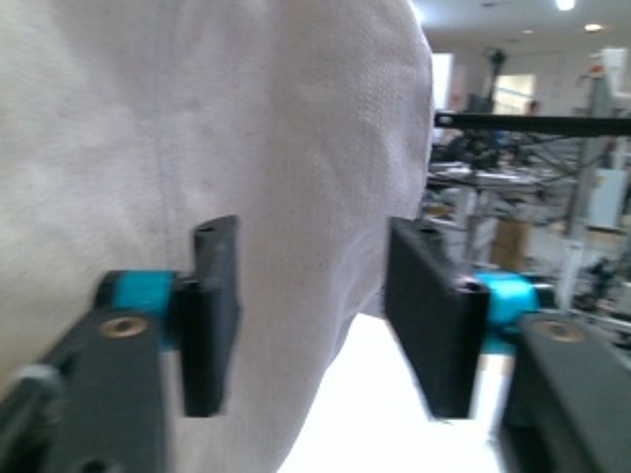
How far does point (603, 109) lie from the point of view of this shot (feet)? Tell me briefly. From where the picture was taken, point (603, 109) is about 6.9 feet away.
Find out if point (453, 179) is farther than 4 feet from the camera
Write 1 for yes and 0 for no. 1
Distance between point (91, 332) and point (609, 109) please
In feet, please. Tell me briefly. Between point (91, 332) and point (609, 109), the distance is 8.2 feet.
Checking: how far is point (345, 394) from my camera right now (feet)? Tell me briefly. From where the picture was taken, point (345, 394) is about 1.7 feet away.
